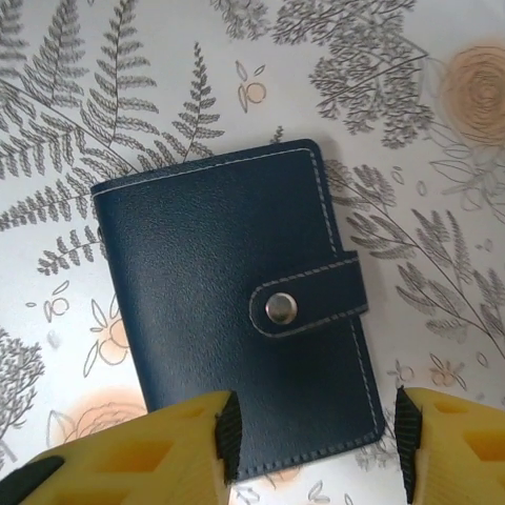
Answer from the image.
Q1. Does the blue cover fit in 10 cm of space side to side? Reply YES or NO.
A1. YES.

Q2. How much distance separates the camera from the blue cover? In centimetres, please. Just the number.
A2. 13.2

